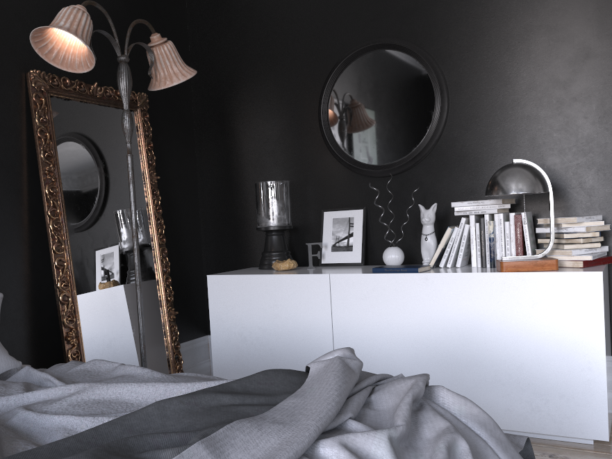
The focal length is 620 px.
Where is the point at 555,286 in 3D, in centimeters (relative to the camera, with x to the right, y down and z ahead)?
(125, 29, 313)

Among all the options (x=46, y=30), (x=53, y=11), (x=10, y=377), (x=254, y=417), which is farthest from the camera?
(x=53, y=11)

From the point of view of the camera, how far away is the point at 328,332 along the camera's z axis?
3743 mm

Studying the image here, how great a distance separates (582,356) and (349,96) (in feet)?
7.33

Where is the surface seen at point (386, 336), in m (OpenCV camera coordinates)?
(0.47, 0.62, 3.57)

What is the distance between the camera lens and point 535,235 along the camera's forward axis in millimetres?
3791

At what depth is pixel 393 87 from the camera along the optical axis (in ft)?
13.6

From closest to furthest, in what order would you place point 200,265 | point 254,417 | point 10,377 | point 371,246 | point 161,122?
point 254,417 < point 10,377 < point 371,246 < point 161,122 < point 200,265

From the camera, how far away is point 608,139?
3591 mm

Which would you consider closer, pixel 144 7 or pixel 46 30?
pixel 46 30

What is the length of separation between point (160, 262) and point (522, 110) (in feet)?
8.45

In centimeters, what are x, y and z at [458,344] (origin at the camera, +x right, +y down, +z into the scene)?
(83, 63, 337)

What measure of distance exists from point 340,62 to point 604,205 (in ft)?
6.32

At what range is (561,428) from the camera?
10.3 ft

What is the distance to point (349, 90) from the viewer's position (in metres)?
4.29

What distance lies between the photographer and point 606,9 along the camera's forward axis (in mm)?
3572

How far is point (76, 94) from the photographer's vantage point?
3836 mm

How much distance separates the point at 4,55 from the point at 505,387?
3.32m

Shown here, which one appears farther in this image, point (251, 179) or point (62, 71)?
point (251, 179)

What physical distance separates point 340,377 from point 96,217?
2601 millimetres

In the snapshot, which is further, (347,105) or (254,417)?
(347,105)

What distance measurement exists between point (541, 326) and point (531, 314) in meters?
0.07

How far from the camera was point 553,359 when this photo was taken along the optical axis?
3.15m
